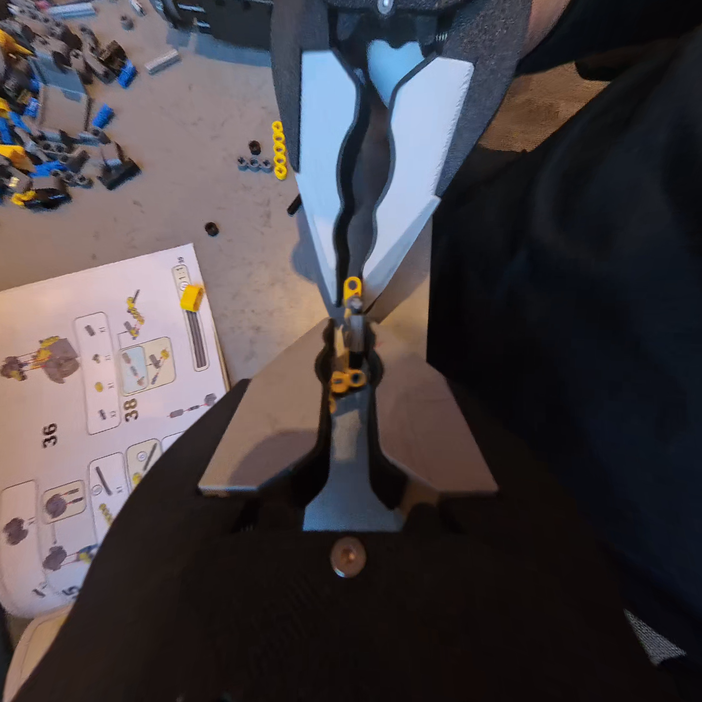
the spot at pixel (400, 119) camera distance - 112 millimeters
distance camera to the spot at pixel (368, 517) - 173 millimeters
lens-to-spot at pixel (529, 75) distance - 1029 millimeters
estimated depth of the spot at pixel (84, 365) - 172 millimeters
